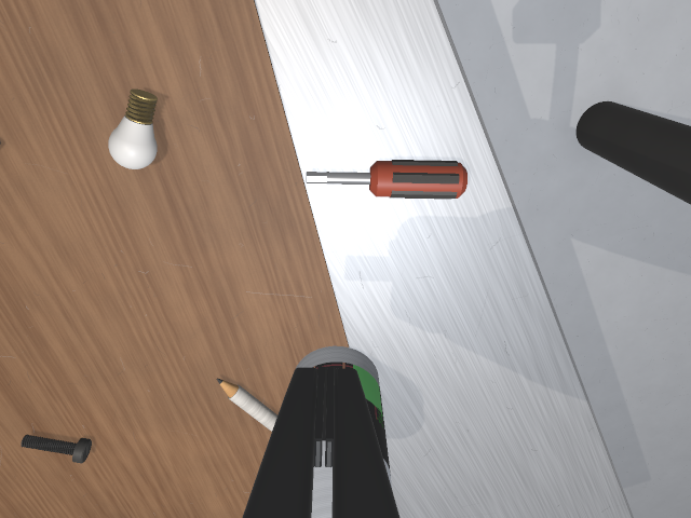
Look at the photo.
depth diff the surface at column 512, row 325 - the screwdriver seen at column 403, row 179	6.1 cm
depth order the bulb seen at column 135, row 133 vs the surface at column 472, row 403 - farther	the surface at column 472, row 403
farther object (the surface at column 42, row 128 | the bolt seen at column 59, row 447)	the bolt seen at column 59, row 447
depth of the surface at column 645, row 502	136.6 cm
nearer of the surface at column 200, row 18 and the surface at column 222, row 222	the surface at column 200, row 18
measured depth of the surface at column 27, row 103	22.4 cm
